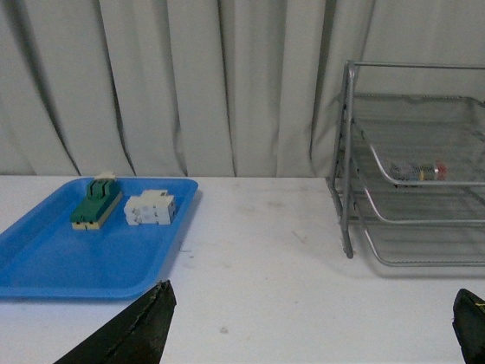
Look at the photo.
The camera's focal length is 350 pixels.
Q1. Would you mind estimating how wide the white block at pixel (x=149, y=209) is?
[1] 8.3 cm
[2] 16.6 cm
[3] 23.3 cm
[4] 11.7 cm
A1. 1

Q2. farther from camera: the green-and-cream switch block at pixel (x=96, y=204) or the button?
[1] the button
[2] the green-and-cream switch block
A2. 2

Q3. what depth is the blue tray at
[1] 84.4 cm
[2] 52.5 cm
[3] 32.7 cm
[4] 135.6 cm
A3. 2

